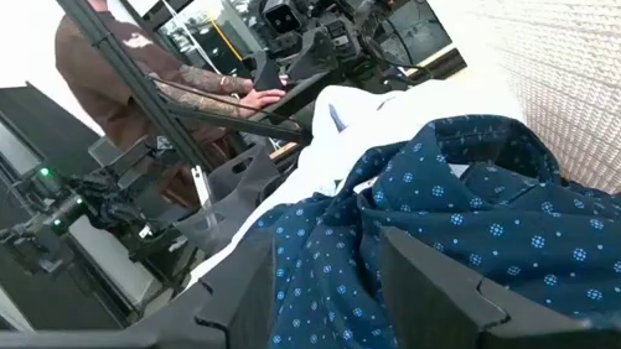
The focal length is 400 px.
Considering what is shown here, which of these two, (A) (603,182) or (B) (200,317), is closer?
(B) (200,317)

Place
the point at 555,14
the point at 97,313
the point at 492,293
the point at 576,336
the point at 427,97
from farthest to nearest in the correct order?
1. the point at 97,313
2. the point at 427,97
3. the point at 555,14
4. the point at 492,293
5. the point at 576,336

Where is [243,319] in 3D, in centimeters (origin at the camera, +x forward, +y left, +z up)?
(6.8, 1.1, -2.5)

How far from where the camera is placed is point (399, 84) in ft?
2.488

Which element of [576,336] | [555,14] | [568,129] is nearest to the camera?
[576,336]

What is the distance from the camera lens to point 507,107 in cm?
35.6

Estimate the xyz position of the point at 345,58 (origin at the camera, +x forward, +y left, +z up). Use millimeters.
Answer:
(571, -49, 164)

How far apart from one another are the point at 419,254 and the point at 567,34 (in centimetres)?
13.5

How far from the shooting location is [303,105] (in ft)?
4.057

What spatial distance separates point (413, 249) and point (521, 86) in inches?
9.15

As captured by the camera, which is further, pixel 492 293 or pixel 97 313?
pixel 97 313

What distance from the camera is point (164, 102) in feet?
2.524

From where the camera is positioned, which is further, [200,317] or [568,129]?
[568,129]

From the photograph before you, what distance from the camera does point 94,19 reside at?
0.696 metres

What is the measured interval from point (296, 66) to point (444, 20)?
21.5cm

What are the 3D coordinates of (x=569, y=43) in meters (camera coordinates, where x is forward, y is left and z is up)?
(0.168, -0.107, 0.054)

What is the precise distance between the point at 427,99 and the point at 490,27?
174 mm

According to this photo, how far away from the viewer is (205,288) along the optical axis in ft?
0.228

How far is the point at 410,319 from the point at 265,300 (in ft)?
0.103

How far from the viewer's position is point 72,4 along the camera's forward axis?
671 millimetres

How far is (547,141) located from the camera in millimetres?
303

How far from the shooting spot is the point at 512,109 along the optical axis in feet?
1.141

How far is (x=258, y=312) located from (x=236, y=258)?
0.47 inches
